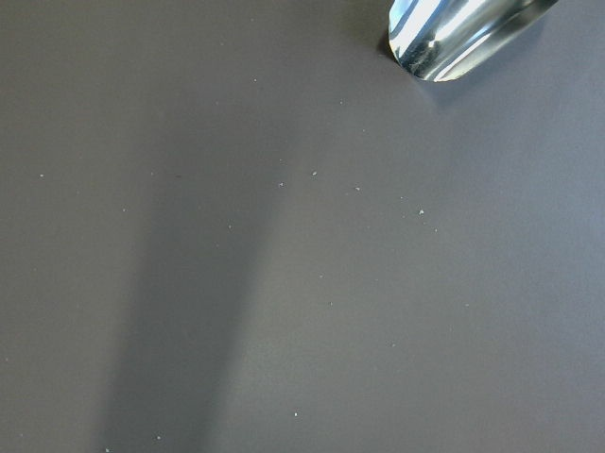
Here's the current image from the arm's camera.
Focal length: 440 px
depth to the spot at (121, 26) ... 327 mm.
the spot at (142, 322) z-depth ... 348 mm.
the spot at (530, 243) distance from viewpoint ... 335 mm.
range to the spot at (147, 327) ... 348 mm.
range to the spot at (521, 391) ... 346 mm.
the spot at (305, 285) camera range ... 342 mm.
